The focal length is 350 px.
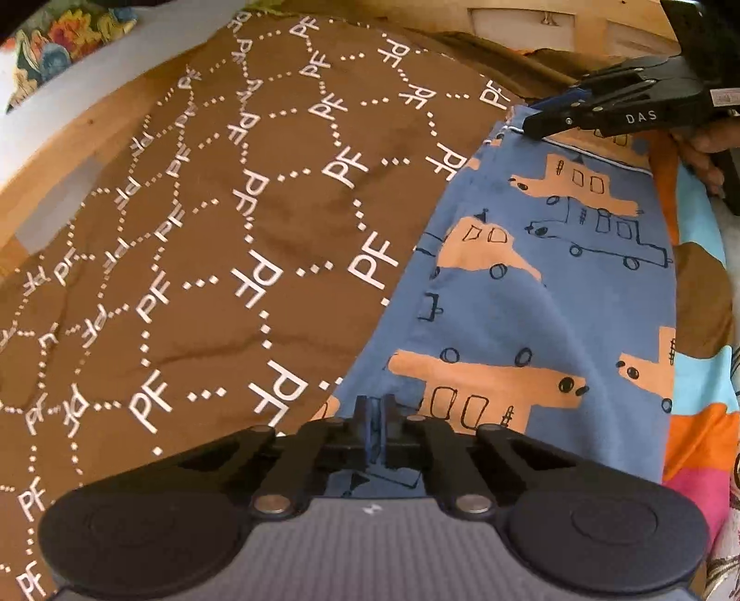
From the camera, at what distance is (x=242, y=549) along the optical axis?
0.046 meters

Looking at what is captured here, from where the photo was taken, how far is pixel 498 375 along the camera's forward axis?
0.149 metres

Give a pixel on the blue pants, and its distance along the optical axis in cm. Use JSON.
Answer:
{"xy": [531, 315], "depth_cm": 15.6}

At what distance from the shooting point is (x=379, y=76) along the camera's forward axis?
23.0cm

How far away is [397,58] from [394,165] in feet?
0.418

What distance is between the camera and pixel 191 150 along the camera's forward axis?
233 mm

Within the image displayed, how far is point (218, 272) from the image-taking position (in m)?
0.187

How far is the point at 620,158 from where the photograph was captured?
18.9 centimetres

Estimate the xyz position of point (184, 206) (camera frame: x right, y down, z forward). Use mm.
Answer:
(-140, -84, 215)

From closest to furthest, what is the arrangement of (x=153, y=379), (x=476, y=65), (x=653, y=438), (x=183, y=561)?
(x=183, y=561) < (x=653, y=438) < (x=153, y=379) < (x=476, y=65)

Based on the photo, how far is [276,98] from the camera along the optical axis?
0.230 metres

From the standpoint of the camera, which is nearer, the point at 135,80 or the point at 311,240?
the point at 311,240

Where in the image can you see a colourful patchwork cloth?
[698,425]

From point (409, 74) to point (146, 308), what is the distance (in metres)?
0.265

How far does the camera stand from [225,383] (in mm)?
164

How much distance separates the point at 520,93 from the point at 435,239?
176mm

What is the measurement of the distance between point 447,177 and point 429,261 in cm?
6.7

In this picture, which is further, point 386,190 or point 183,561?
point 386,190

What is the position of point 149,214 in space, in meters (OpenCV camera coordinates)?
(-0.185, -0.087, 0.228)
